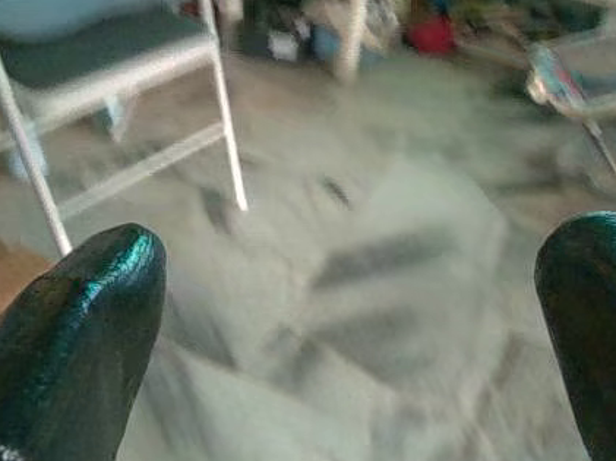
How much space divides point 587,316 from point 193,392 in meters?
0.92

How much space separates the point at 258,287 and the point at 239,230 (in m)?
0.17

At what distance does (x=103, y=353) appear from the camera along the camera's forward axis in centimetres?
7.5

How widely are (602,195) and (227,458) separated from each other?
1.14 metres

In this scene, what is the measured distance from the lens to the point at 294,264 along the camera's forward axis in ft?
3.91

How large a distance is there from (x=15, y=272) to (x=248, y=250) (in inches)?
18.35

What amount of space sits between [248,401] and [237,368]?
66mm

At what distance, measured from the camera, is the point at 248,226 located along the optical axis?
4.151 ft

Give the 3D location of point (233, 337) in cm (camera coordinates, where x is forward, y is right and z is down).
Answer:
(103.6, -13.1, 18.6)

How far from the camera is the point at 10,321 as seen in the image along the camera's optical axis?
2.70 inches

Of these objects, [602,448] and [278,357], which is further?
[278,357]

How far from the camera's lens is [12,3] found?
32.49 inches

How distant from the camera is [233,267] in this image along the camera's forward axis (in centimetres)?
116.5

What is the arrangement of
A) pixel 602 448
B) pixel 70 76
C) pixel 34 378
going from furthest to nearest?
pixel 70 76 → pixel 602 448 → pixel 34 378

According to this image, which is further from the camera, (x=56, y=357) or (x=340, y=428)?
(x=340, y=428)

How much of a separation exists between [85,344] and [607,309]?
2.67 inches

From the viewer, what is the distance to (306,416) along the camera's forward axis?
0.94 meters

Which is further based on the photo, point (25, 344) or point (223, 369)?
point (223, 369)

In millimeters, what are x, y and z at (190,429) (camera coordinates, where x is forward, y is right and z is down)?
(899, -178, 301)

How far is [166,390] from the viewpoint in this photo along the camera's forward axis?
0.94m

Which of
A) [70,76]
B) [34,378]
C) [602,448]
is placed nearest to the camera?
[34,378]

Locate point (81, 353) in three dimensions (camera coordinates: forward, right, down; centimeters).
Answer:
(6.8, -2.6, 1.4)

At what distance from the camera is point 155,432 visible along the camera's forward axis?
2.918ft
